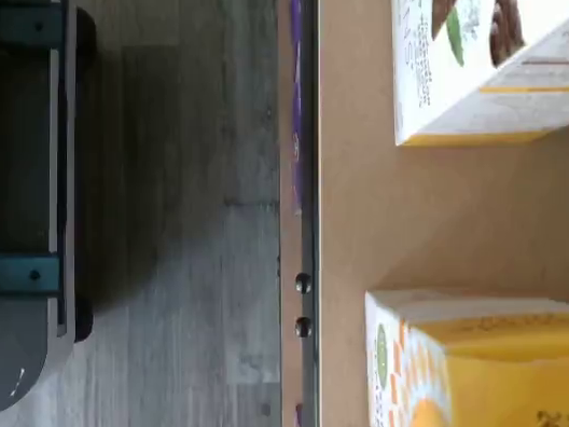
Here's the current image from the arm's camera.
Q1. How far does pixel (315,205) lie from the point of view of this shot (inches)? Number only.
A1. 10.7

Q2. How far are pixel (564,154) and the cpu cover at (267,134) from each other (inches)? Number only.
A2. No cpu cover in view

Q3. Where in the image can you see a white carton?
A3. (505,40)

